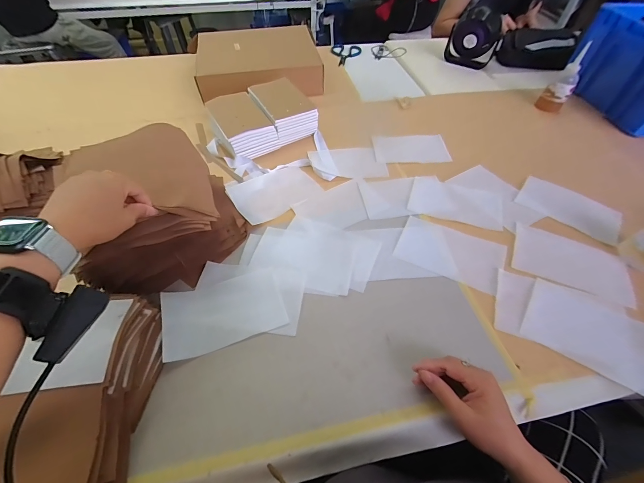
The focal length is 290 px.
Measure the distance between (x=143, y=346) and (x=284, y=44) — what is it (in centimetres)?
87.0

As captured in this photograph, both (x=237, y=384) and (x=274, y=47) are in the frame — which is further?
(x=274, y=47)

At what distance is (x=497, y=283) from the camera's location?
1.599ft

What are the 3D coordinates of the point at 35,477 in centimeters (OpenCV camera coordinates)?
(-29.3, 24.0, 29.7)

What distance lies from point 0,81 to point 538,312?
1.469 metres

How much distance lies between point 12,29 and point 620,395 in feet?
9.056

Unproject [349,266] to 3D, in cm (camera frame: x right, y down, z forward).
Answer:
(4.8, 4.4, 50.3)

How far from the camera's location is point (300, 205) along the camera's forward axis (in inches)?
23.85

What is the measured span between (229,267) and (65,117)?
30.66 inches

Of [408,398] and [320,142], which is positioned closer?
[408,398]

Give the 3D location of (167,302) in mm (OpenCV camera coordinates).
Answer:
(-237, 93, 442)

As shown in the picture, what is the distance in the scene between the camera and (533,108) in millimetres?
842

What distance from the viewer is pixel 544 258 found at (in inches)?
23.11

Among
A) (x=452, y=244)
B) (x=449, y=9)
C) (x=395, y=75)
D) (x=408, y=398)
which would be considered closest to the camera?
(x=408, y=398)

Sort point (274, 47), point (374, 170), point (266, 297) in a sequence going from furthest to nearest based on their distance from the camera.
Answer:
point (274, 47) → point (374, 170) → point (266, 297)

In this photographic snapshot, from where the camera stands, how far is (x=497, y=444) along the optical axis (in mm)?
310

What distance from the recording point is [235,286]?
18.91 inches

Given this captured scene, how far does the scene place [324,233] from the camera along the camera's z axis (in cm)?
55.2

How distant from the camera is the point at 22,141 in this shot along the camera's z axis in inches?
29.03

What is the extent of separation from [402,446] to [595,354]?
0.310 meters

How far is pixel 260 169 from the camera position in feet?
2.128

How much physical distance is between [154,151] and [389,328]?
1.597ft

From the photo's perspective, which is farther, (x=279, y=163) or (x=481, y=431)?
(x=279, y=163)
